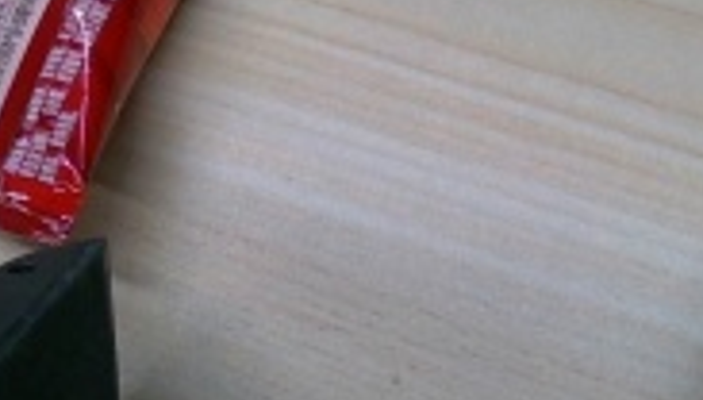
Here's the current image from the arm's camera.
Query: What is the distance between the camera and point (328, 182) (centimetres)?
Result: 11.6
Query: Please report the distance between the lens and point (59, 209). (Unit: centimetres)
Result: 9.7
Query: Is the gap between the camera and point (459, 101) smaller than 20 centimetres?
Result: Yes
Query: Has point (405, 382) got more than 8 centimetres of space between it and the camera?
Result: Yes
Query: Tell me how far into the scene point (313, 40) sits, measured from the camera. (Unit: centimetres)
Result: 13.0
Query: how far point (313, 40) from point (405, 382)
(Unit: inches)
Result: 2.2
